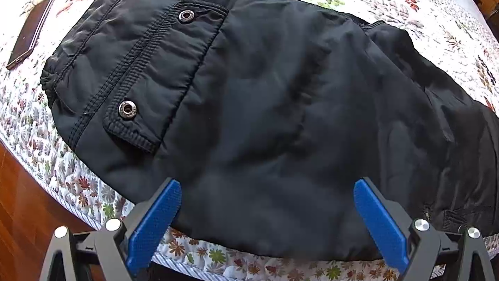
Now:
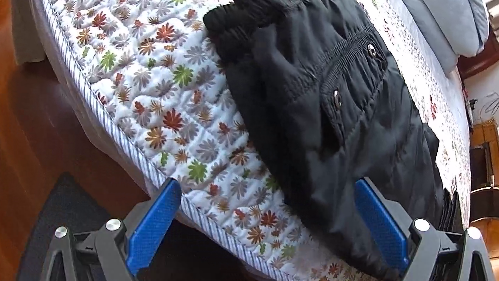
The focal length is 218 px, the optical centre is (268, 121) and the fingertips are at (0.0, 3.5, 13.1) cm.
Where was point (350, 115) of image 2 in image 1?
[158, 108]
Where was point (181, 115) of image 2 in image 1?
[85, 177]
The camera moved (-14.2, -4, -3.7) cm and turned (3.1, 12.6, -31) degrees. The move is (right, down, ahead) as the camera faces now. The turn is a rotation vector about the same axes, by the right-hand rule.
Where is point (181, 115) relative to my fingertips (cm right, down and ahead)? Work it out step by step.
In image 1: (85, 177)
Lens distortion: too large to triangulate
Depth ≈ 14.1 cm
Right of the camera ≈ -5.9 cm
Down from the camera ≈ -0.5 cm
From the fingertips = (right, down, depth) - fingertips = (-5.9, -0.5, 14.1) - (0.0, 3.5, 13.1) = (-5.9, -4.0, 1.0) cm
Would the fingertips close on that exact spot? no
